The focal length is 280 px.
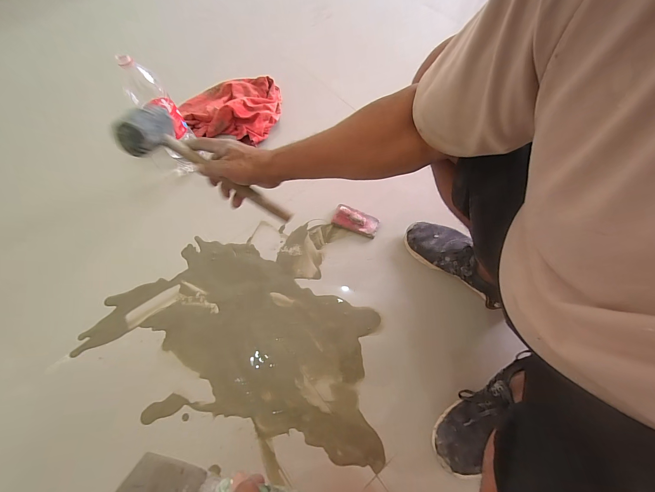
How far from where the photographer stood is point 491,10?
0.218m

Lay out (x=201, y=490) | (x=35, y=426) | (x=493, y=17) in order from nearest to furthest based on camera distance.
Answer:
(x=493, y=17) → (x=201, y=490) → (x=35, y=426)

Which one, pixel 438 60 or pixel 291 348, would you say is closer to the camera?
pixel 438 60

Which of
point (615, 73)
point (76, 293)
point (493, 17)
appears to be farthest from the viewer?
point (76, 293)

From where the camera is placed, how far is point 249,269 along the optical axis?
707mm

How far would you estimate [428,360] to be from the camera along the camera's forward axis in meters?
0.605

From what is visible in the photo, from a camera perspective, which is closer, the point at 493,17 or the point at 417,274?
the point at 493,17

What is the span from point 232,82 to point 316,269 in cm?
66.6

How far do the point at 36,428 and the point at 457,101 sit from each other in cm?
93.5

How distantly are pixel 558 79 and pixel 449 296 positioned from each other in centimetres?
53.7

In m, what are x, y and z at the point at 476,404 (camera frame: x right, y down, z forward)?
(0.273, 0.290, 0.519)

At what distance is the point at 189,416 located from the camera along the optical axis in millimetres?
579

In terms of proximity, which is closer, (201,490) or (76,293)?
(201,490)

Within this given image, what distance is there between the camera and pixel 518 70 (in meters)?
0.213

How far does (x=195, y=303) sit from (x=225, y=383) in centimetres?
19.8

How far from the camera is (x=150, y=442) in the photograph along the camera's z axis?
1.863 feet

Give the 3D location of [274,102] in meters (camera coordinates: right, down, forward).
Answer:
(-0.169, -0.459, 0.903)

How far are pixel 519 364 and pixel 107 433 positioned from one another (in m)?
0.827

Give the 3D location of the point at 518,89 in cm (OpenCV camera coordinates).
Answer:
(15.1, -12.4, 22.4)

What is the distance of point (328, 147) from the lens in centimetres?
41.1

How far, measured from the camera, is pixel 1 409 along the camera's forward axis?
1.891 feet

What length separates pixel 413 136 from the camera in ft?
1.224

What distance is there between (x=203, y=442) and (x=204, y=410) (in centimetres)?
5.6
